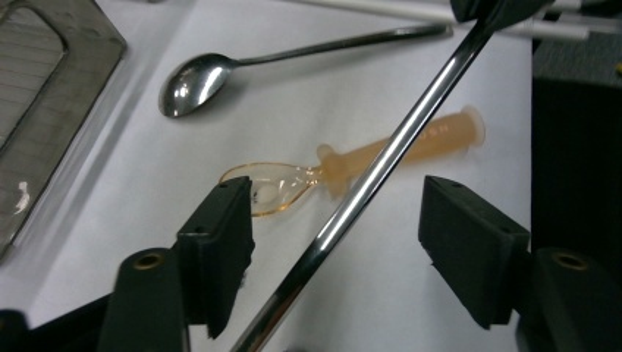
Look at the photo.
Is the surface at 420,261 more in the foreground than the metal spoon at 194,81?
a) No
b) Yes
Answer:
b) Yes
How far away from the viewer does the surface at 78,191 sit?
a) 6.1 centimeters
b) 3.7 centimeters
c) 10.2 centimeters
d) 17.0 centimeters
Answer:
d) 17.0 centimeters
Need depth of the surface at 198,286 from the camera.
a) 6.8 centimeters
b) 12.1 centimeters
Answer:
a) 6.8 centimeters
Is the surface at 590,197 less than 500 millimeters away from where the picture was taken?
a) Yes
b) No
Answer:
a) Yes
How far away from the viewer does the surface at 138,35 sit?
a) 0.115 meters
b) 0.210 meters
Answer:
b) 0.210 meters
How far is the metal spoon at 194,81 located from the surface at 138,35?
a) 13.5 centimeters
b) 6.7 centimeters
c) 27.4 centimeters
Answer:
b) 6.7 centimeters
